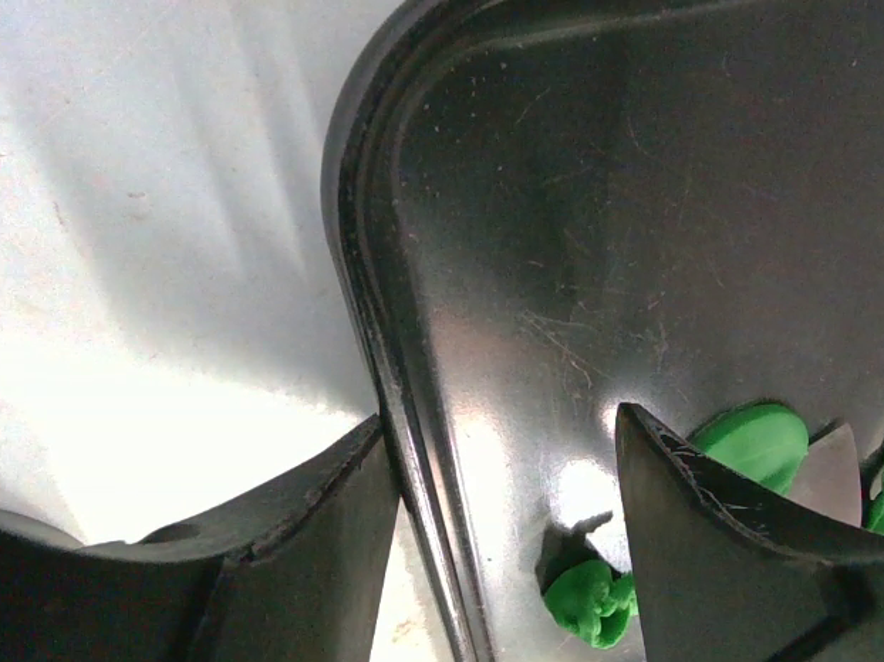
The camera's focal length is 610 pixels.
Prompt: Quick sanity check: is the matte black tray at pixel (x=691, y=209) closer than 0.12 m to the end effector tips? (Y/N)
Response: Y

